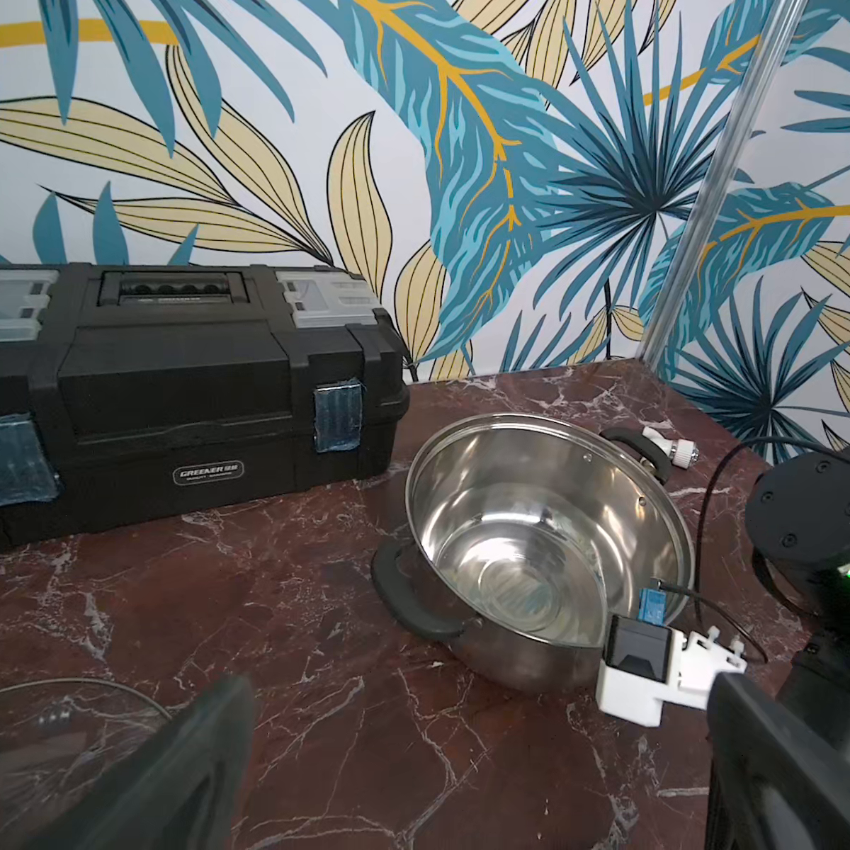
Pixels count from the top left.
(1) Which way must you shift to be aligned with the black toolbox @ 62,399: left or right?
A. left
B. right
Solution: A
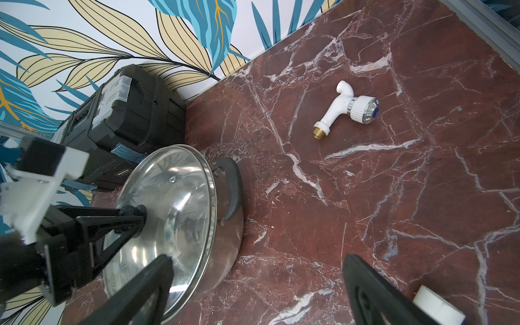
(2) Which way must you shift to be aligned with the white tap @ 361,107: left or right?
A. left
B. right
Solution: B
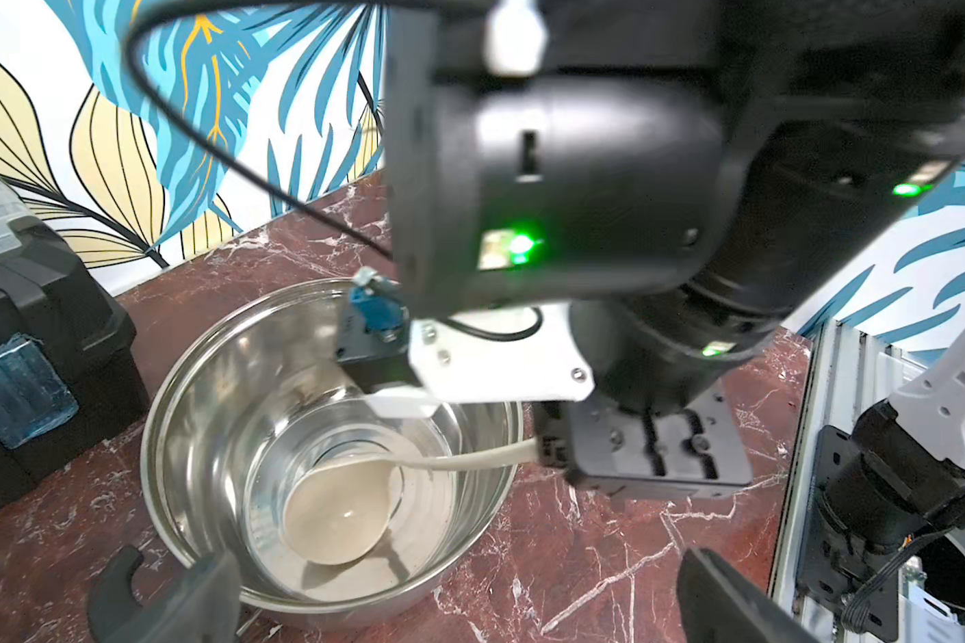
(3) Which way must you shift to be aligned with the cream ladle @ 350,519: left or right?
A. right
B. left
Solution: B
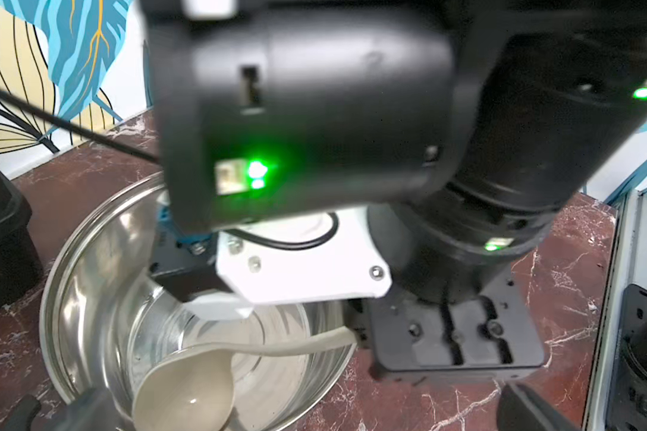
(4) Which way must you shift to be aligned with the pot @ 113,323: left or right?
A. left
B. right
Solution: A
